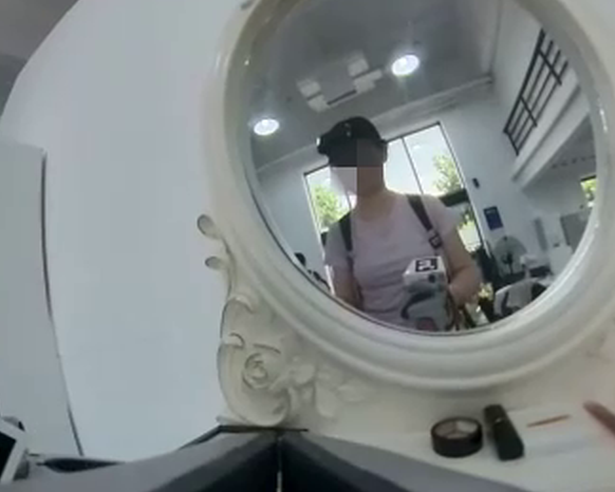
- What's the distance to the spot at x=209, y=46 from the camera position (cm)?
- 49.9 cm
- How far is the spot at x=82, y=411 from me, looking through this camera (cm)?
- 66.6 cm
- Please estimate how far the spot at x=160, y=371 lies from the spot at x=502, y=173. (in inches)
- 25.4 in
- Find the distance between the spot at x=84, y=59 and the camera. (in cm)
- 82.0 cm
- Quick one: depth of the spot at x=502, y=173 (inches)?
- 11.5 in
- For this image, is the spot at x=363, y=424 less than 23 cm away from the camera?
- no
